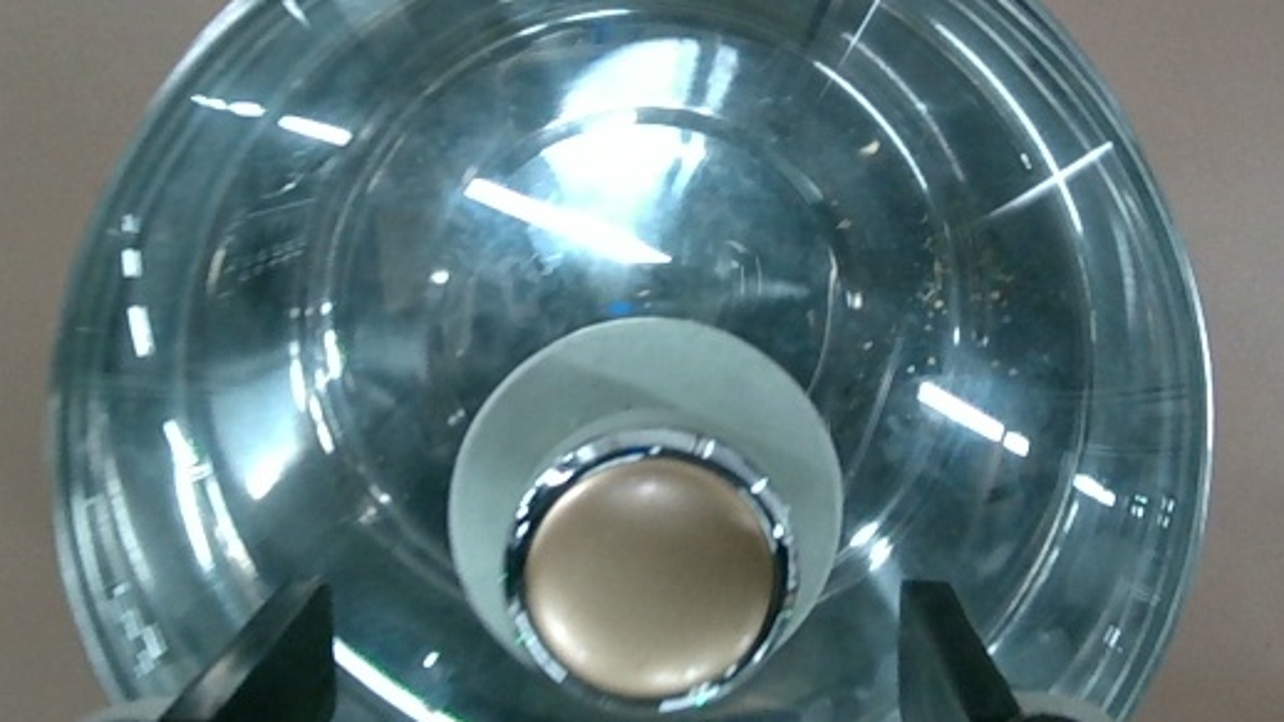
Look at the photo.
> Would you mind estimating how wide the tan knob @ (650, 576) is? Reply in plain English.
Around 38 mm, I'd say.
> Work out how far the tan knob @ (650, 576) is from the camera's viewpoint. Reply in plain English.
Somewhere near 142 mm.
